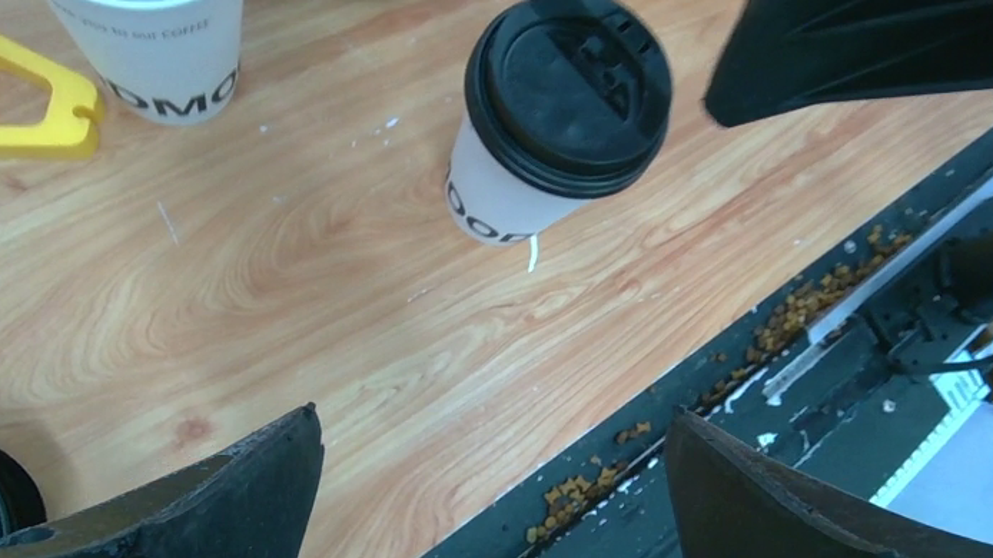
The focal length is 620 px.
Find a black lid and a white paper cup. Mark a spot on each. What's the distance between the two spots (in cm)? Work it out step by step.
Black lid: at (570, 82), depth ≈ 25.0 cm
White paper cup: at (156, 43), depth ≈ 24.1 cm
Offset in the image plane ≈ 16.4 cm
Depth offset = 25.0 - 24.1 = 0.9 cm
Distance = sqrt(offset in the image plane^2 + depth offset^2) = sqrt(16.4^2 + 0.9^2) = 16.4 cm
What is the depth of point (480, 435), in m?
0.34
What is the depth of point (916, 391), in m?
0.45
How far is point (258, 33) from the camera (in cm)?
33.8
